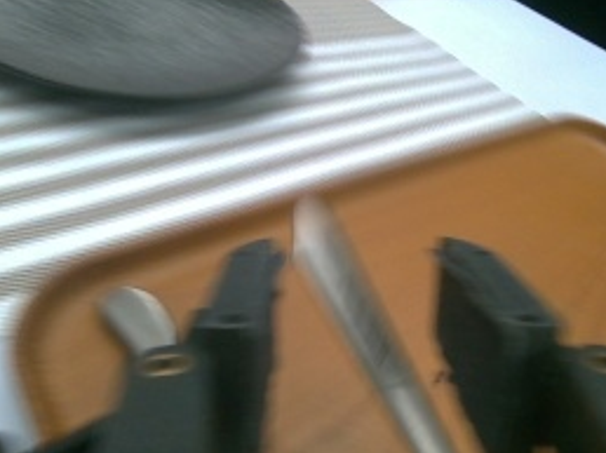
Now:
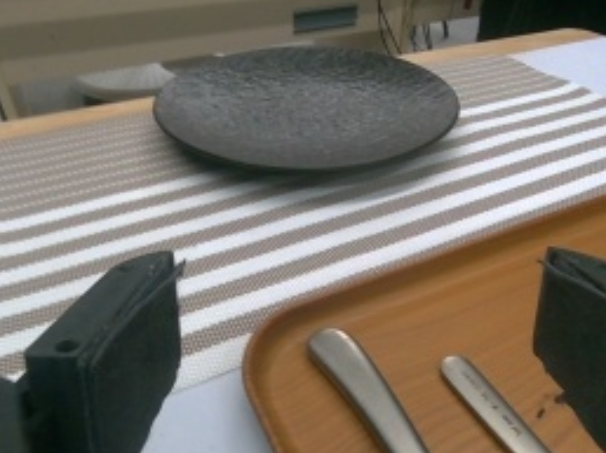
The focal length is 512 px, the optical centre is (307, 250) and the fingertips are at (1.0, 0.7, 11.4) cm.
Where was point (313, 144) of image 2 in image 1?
[134, 64]
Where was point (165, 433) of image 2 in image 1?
out of view
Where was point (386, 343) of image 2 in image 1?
[193, 303]
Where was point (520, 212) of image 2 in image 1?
[354, 164]
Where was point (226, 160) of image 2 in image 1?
[17, 72]
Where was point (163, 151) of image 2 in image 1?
out of view
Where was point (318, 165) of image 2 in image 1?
[136, 90]
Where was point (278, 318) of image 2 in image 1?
[67, 275]
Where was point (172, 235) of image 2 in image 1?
out of view
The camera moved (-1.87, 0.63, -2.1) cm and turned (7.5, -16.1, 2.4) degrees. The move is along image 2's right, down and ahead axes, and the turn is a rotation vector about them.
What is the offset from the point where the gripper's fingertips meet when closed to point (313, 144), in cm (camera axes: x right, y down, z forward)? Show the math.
Match in image 1: (134, 64)
Lens distortion: small, but the shift is too small to rely on once the turn is undone
Depth ≈ 31.8 cm
Right of the camera = (x - centre x) * depth / focal length = (313 - 307) * 31.8 / 512 = 0.4 cm
Down from the camera = (y - centre y) * depth / focal length = (144 - 250) * 31.8 / 512 = -6.6 cm
Offset = (right, down, depth) - fingertips = (0.4, -6.6, 31.8) - (1.0, 0.7, 11.4) = (-0.6, -7.3, 20.4) cm
Between the fingers? no
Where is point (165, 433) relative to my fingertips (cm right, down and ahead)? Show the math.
Match in image 1: out of view, so can't triangulate
Depth ≈ 17.5 cm
Right of the camera = (x - centre x) * depth / focal length = (165 - 307) * 17.5 / 512 = -4.9 cm
Down from the camera = (y - centre y) * depth / focal length = (433 - 250) * 17.5 / 512 = 6.3 cm
Offset = (right, down, depth) - fingertips = (-4.9, 6.3, 17.5) - (1.0, 0.7, 11.4) = (-5.9, 5.6, 6.1) cm
Between the fingers? no
